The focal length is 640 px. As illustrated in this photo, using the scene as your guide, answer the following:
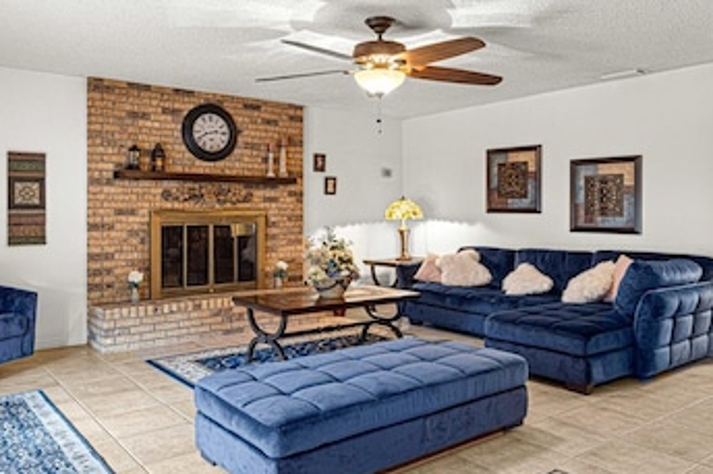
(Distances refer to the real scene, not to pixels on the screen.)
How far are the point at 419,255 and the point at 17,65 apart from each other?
5.10 metres

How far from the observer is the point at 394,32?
13.7 ft

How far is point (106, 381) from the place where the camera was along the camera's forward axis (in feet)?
15.4

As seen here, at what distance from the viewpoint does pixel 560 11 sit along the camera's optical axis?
3.83 meters

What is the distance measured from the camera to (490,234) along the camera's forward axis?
24.4ft

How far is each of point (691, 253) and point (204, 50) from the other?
4461 millimetres

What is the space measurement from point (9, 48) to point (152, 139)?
1.67m

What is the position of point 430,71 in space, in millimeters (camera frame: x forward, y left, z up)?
(4119, -489, 1099)

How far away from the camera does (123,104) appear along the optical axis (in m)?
6.09

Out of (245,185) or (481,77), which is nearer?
(481,77)

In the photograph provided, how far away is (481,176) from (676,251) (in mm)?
2446

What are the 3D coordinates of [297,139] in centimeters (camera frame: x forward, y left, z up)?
(738, 68, 115)

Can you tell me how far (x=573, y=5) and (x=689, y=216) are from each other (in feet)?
8.99

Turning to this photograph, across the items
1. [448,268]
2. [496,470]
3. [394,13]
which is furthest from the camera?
[448,268]

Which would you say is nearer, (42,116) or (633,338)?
(633,338)

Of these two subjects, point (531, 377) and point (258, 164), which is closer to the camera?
point (531, 377)

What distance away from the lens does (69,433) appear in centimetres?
363

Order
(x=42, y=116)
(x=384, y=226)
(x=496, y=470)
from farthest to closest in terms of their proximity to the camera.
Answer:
(x=384, y=226), (x=42, y=116), (x=496, y=470)

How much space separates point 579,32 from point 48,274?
4.86 m

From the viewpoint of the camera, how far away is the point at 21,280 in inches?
222

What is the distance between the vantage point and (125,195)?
6155 millimetres

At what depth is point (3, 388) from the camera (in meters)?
4.54

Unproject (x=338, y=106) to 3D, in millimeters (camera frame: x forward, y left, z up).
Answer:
(7527, 203, 1576)
